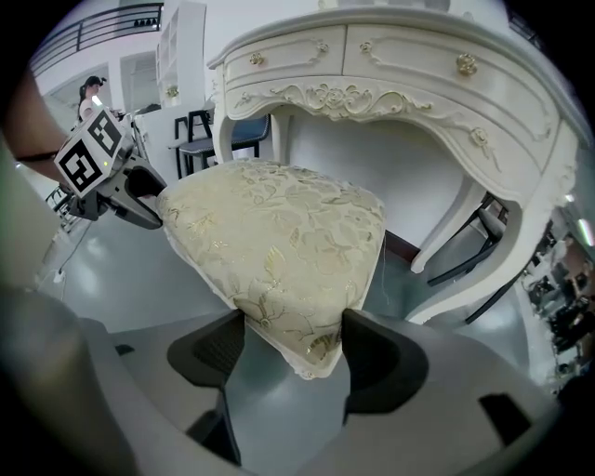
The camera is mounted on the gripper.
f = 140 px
camera depth of the spot at pixel (419, 179) = 17.8 inches
range to the spot at pixel (371, 139) = 19.2 inches
far object the spot at pixel (268, 368) vs the spot at pixel (240, 234) = the spot at pixel (268, 368)
